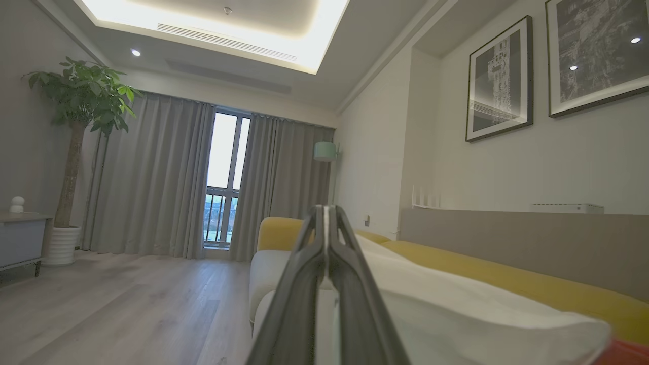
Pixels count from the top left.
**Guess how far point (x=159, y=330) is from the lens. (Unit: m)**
1.395 m

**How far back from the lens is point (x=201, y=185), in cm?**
321.2 cm

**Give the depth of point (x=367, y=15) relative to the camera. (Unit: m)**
2.034 m

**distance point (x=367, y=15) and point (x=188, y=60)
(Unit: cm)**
217.1 cm

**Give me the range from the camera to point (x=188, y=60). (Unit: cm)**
290.5 cm

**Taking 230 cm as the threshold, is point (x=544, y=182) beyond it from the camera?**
no

